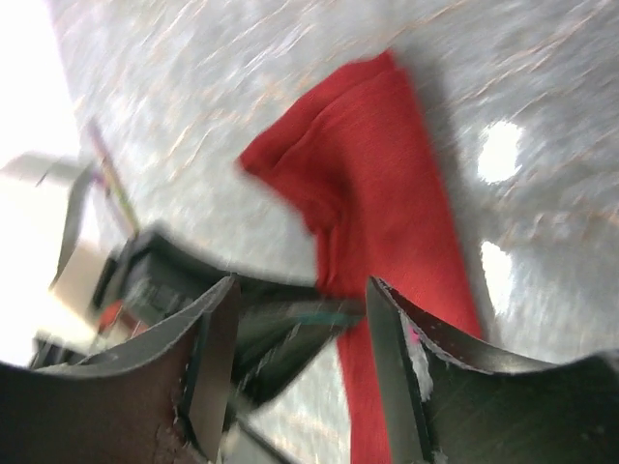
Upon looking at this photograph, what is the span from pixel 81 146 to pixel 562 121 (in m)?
0.61

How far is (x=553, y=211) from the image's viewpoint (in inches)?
5.67

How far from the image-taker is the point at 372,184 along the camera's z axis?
18.1cm

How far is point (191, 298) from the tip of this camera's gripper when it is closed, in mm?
54

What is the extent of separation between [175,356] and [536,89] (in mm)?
150

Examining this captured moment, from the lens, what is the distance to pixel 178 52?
0.30 meters

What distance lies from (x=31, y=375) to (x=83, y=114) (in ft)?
1.89

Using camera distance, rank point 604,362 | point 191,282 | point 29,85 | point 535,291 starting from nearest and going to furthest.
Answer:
point 604,362 < point 535,291 < point 191,282 < point 29,85

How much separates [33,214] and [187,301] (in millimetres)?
67

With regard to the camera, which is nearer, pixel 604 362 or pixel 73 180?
pixel 604 362

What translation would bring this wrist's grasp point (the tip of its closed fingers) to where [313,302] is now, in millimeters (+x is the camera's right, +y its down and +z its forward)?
(5, 17, 57)

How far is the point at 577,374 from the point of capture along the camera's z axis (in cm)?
3.9

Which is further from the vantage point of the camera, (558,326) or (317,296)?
(317,296)

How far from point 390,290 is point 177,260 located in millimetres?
112

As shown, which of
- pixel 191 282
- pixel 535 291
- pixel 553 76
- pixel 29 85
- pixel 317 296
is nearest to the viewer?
pixel 553 76

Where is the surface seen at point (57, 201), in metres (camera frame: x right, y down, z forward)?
(-0.093, -0.012, 0.140)

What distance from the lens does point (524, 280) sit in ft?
0.52

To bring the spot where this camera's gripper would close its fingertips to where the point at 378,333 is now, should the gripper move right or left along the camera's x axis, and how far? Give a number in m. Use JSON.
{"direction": "right", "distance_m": 0.025}

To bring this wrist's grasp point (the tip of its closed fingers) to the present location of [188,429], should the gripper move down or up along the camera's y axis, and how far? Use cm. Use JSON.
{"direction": "down", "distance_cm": 2.3}

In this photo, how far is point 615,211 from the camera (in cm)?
13.1

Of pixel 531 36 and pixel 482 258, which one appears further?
pixel 482 258

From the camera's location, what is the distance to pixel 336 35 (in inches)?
7.65

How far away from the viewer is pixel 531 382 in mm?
43

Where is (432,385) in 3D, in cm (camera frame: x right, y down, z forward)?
(2.4, 2.9, 7.2)

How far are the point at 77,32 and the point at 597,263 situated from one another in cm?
56.0

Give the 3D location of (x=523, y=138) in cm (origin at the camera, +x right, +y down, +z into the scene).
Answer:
(8.4, -3.7, 14.5)

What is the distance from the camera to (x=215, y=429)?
0.11 metres
